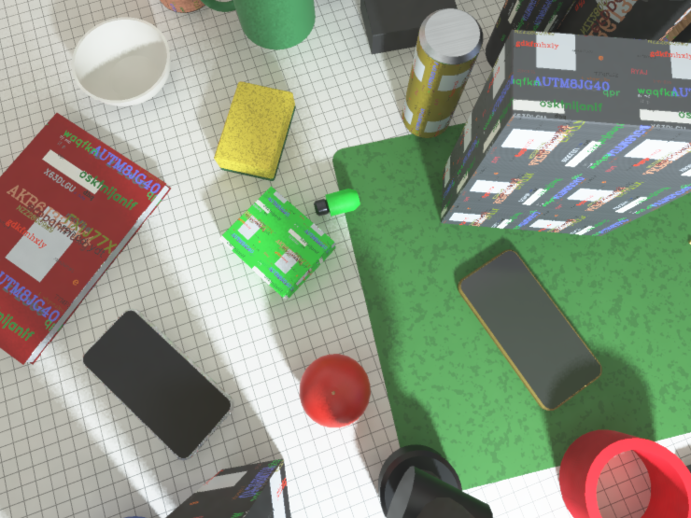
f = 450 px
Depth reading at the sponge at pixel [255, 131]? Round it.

I'd estimate 47 centimeters.

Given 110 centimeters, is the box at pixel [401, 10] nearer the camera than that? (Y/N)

Y

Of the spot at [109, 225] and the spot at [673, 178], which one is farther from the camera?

It's the spot at [109, 225].

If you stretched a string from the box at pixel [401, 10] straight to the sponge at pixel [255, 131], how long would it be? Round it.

They're about 21 centimeters apart.

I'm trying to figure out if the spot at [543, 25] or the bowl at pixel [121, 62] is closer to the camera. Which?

The spot at [543, 25] is closer to the camera.

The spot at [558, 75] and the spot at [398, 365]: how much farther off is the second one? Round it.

17 centimeters, approximately.

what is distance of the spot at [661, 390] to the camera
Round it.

43 centimeters from the camera.

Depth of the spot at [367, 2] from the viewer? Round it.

The depth is 50 centimeters.

